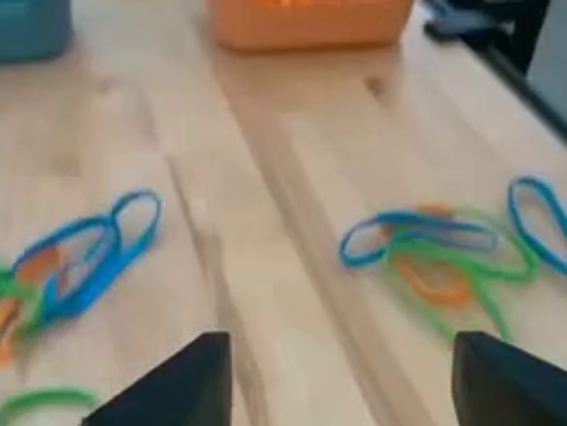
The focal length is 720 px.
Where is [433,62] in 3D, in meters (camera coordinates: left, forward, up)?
(-0.103, 0.500, 0.103)

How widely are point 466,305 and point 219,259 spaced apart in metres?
0.117

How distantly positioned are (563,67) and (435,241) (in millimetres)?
2053

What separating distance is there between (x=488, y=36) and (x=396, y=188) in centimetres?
20.2

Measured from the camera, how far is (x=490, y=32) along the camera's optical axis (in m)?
0.531

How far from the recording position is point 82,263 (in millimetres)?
334

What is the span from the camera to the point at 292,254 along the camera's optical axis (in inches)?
13.66

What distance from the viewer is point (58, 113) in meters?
0.433

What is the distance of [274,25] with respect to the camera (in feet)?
1.578

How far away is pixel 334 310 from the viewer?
32.1cm

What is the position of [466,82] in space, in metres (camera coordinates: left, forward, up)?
(-0.122, 0.483, 0.086)

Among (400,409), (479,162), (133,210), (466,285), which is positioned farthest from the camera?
(479,162)

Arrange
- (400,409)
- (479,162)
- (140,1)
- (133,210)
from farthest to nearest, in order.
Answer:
(140,1), (479,162), (133,210), (400,409)

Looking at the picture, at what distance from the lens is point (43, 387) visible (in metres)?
0.282

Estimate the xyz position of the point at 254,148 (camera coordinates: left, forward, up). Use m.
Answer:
(0.017, 0.415, 0.036)

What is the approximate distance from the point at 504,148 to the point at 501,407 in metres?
0.358

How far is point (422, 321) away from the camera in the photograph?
31.9cm

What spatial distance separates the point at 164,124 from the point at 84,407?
0.200 meters

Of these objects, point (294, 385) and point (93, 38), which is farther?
point (93, 38)

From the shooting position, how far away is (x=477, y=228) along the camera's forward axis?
1.192 ft

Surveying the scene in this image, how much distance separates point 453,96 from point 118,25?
0.244 m

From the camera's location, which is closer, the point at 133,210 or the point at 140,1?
the point at 133,210

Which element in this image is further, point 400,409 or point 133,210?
point 133,210
